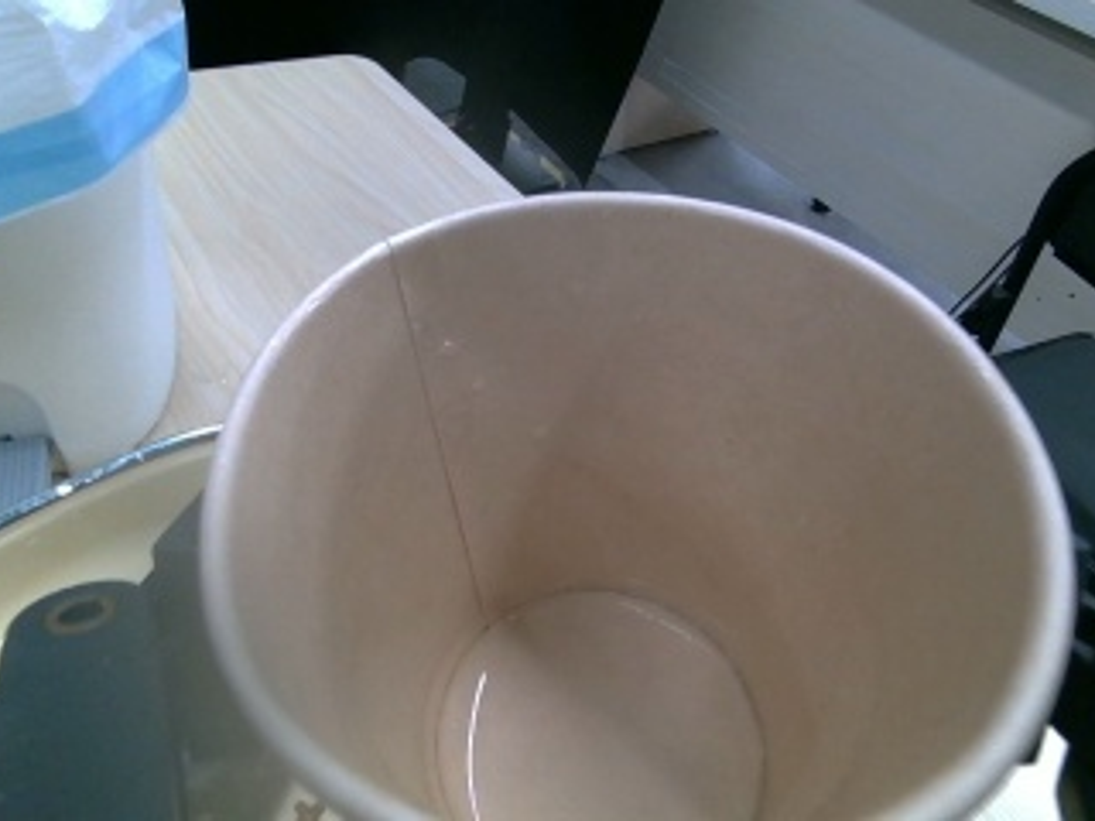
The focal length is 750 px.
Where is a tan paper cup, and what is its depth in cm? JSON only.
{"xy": [641, 562], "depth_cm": 16.5}
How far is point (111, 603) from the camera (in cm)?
6.6
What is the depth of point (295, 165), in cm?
50.7
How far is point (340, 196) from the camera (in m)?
0.493
